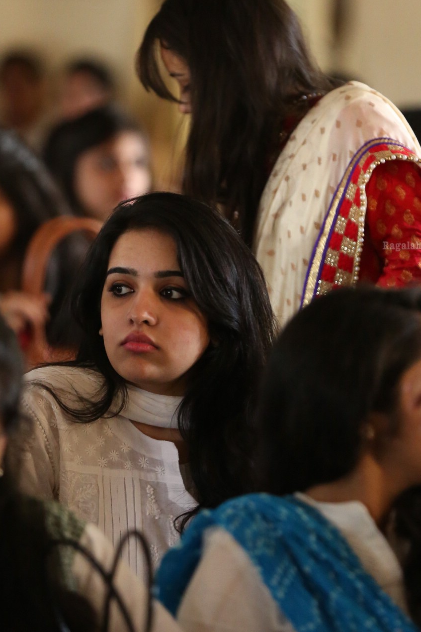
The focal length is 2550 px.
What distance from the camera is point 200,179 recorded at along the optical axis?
4.54 metres

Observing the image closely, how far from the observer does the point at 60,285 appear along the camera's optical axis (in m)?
6.68

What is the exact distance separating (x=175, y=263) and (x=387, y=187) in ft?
2.47

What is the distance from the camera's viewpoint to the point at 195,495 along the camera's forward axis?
12.3 feet

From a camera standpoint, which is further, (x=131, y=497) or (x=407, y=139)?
(x=407, y=139)

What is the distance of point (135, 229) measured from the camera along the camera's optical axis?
382 centimetres

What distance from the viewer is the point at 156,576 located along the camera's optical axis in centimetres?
289

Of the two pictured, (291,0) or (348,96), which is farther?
(291,0)

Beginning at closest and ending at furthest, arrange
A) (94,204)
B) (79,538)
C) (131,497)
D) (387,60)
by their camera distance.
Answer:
(79,538), (131,497), (94,204), (387,60)

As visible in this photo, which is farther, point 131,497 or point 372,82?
point 372,82

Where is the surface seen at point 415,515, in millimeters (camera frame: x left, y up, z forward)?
(-236, -229, 2938)

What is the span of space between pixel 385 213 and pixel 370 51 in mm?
8019

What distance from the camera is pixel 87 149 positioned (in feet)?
27.1

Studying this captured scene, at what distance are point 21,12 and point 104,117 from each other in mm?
5795

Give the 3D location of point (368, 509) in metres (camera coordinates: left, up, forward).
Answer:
(-0.18, -0.22, 2.91)

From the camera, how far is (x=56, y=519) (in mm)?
2746

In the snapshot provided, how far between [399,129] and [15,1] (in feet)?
32.1

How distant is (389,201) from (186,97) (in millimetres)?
456

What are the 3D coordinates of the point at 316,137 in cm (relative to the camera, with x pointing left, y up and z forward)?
(-18, 31, 436)

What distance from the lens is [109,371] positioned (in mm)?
3894

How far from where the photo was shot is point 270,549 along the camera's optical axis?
2.73 meters

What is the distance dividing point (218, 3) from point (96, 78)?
8.75 m

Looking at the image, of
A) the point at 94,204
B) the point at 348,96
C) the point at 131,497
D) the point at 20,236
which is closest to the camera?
the point at 131,497
